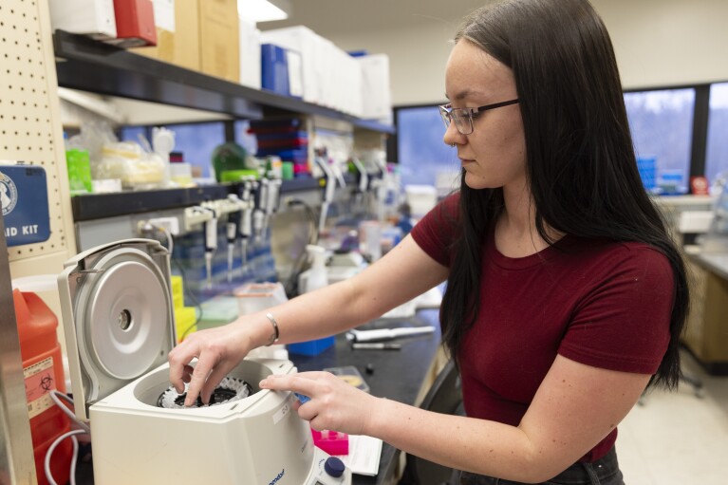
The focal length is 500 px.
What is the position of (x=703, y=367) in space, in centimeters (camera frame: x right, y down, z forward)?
(240, 89, 350)

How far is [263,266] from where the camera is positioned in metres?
2.38

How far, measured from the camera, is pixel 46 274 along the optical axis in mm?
1072

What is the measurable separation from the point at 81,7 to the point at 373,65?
267cm

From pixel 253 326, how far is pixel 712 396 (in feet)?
11.0

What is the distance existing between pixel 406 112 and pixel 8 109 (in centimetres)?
425

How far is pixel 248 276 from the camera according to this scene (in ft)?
7.28

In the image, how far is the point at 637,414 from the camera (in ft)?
9.95

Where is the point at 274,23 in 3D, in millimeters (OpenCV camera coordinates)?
(-508, -1247, 2816)

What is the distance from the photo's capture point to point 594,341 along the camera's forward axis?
2.43 feet

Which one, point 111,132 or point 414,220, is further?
point 414,220

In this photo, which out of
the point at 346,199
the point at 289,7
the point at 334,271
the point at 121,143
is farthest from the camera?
the point at 346,199

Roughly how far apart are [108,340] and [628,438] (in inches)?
111

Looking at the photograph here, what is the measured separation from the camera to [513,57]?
2.59ft

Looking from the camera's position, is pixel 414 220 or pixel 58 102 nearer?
pixel 58 102

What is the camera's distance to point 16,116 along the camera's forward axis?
1.03 meters

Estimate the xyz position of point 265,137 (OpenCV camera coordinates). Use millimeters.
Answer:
(-514, -548, 2576)

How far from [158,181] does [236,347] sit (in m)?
0.77

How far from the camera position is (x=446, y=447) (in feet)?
2.53

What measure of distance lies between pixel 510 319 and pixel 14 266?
3.28 feet

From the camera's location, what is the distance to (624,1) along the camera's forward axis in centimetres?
415

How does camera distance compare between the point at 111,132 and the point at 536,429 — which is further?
the point at 111,132

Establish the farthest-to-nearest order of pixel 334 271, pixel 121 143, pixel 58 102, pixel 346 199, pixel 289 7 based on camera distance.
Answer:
pixel 346 199 → pixel 289 7 → pixel 334 271 → pixel 121 143 → pixel 58 102
